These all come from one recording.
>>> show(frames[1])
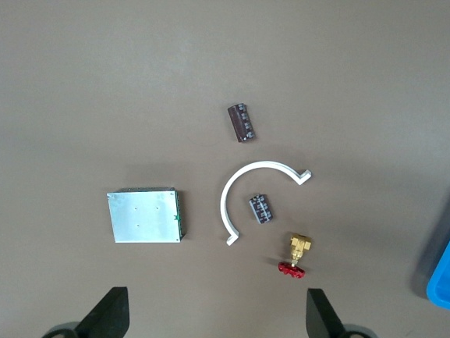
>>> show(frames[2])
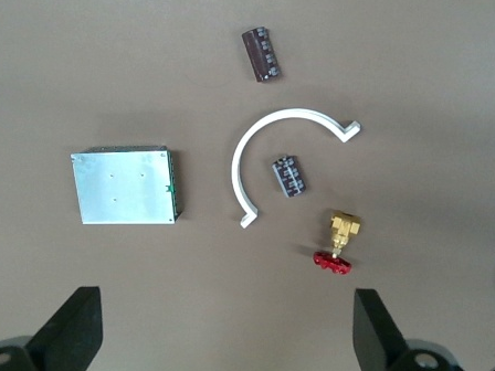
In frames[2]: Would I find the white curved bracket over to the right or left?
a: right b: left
a
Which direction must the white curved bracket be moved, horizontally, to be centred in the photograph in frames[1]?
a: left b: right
a
